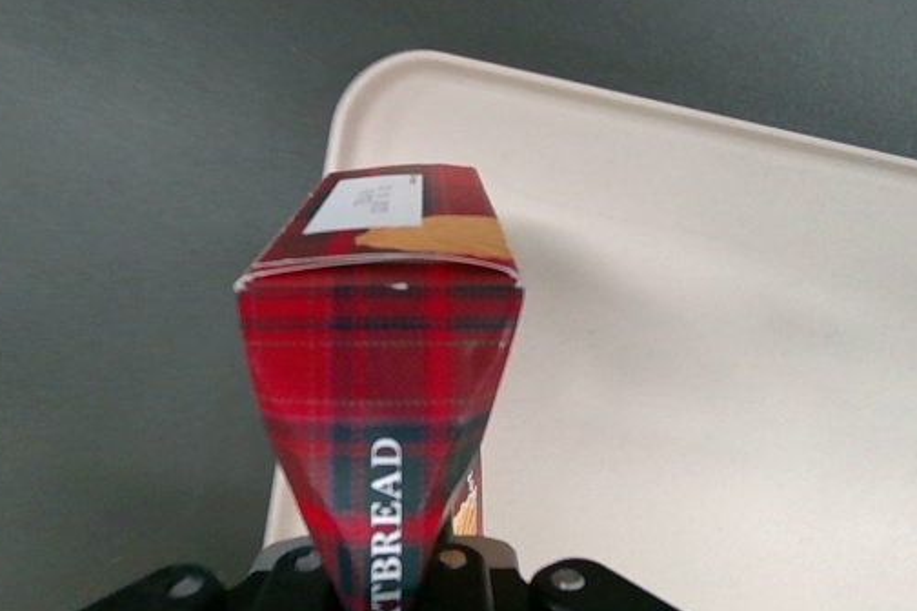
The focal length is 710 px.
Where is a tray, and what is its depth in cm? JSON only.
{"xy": [730, 340], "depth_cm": 30.7}
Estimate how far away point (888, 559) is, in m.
0.34
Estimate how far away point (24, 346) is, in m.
0.27
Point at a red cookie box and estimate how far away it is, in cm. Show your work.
Position in the image: (386, 373)
Edge pixels: (278, 465), (497, 392)
Span in pixels = √((497 - 278)² + (465 - 392)²) = 231 px
Physical span ≈ 3.5 cm
Depth = focal length · physical span / span in pixels = 710 · 3.5 / 231 = 10.8 cm
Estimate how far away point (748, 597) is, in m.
0.33
